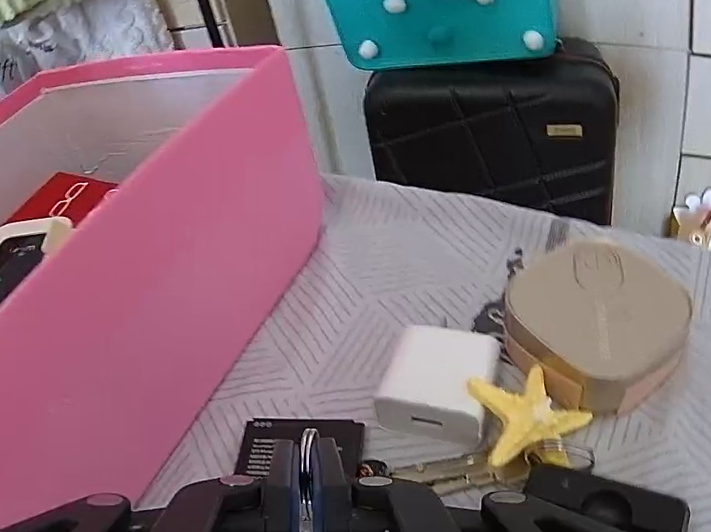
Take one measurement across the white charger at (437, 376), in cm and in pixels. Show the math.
True size ≈ 4.4 cm
Edges: (423, 434), (449, 328)
Size in pixels = √((449 − 423)² + (434 − 328)²) = 109 px
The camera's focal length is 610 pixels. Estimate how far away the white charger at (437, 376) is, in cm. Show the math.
Depth = focal length × true size / size in pixels = 610 × 4.4 / 109 = 24.6 cm
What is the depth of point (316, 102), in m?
1.09
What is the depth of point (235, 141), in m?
0.25
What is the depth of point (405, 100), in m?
0.78
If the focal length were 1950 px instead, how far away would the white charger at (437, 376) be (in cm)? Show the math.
Depth = focal length × true size / size in pixels = 1950 × 4.4 / 109 = 78.7 cm
